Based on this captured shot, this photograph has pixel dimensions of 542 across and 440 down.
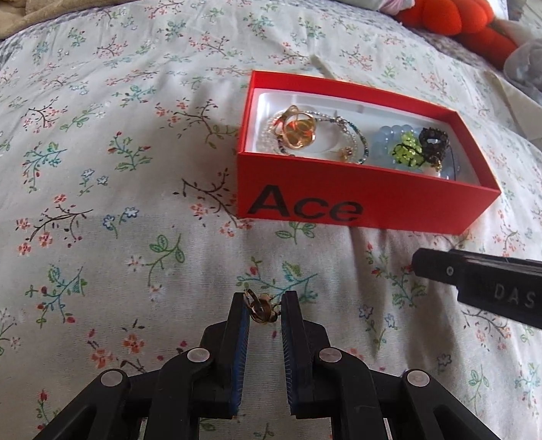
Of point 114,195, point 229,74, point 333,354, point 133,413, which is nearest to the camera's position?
point 133,413

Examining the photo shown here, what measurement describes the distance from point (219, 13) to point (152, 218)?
14.50 inches

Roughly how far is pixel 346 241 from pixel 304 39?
0.344 metres

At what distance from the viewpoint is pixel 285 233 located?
17.8 centimetres

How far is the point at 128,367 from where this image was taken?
0.374 feet

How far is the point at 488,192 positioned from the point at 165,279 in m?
0.212

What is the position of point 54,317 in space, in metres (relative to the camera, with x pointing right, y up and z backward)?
(-0.120, -0.054, -0.114)

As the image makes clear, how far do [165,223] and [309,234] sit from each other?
0.091 meters

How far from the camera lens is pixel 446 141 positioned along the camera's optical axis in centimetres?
16.8

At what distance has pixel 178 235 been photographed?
16.1 cm

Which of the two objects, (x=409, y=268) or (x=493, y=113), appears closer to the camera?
(x=409, y=268)

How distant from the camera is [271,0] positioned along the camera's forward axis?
1.272ft

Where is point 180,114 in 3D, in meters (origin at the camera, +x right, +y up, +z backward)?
(-0.079, 0.093, -0.225)

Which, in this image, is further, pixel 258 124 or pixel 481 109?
pixel 481 109

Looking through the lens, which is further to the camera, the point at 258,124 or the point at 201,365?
the point at 258,124

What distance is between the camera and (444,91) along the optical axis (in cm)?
39.1

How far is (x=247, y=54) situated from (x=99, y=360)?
0.388m

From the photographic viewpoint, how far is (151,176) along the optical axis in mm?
180

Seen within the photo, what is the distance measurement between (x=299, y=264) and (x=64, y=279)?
0.465 ft

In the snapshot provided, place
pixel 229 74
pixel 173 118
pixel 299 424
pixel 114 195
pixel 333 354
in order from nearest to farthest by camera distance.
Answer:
pixel 333 354
pixel 299 424
pixel 114 195
pixel 173 118
pixel 229 74

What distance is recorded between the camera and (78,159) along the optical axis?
18.0 cm

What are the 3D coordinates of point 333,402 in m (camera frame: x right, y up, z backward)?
(0.017, -0.050, -0.065)

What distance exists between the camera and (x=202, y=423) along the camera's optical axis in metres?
0.104
